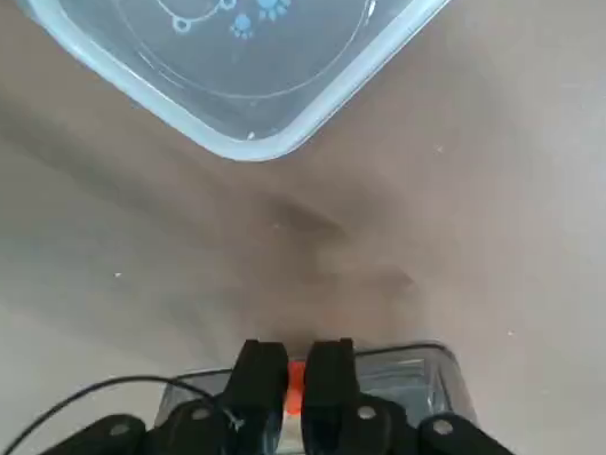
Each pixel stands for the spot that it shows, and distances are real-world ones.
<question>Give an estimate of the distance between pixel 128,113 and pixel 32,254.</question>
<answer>10 cm</answer>
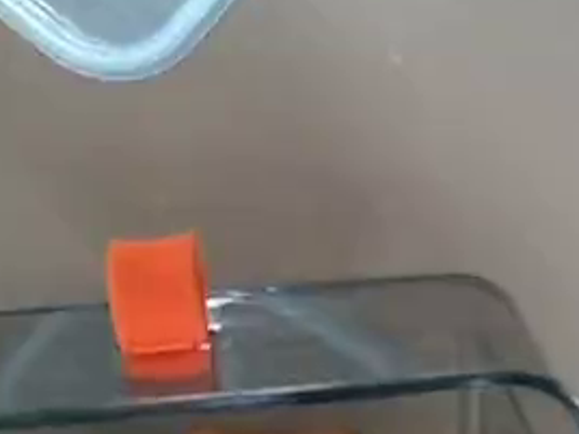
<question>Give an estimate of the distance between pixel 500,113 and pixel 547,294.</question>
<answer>6 cm</answer>
